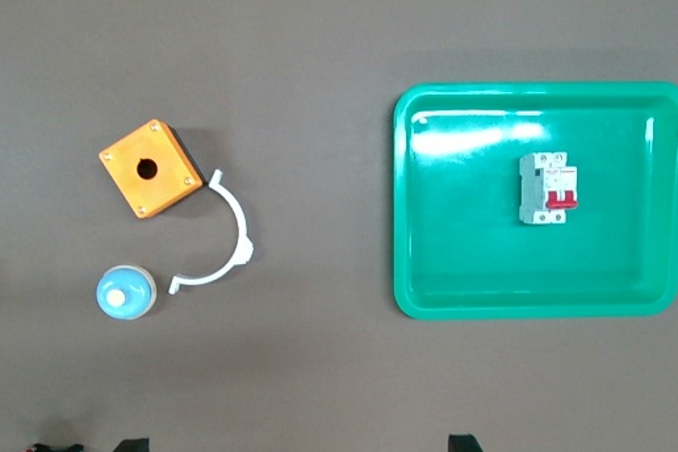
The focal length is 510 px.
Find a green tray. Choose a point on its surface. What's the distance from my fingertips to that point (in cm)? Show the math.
Where the fingertips would meet: pixel (299, 446), depth ~ 16.4 cm
Green tray: pixel (468, 262), depth ~ 60.5 cm
Ahead = object depth - fingertip depth = 60.5 - 16.4 = 44.1 cm
Right of the fingertips ~ 17.2 cm
Down from the fingertips ~ -5.8 cm
Straight-line distance = sqrt(ahead**2 + right**2 + down**2) = sqrt(44.1**2 + 17.2**2 + (-5.8)**2) = 47.7 cm
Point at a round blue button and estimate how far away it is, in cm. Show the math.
Pixel: (126, 291)
Edge pixels: (96, 293), (155, 293)
Apparent size = 155 - 96 = 59 px
Real size ~ 6.3 cm
Depth = focal length * real size / apparent size = 510 * 6.3 / 59 = 54.5 cm
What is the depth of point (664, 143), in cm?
57.7
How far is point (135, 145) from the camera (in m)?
0.521
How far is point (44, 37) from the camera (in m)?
0.563
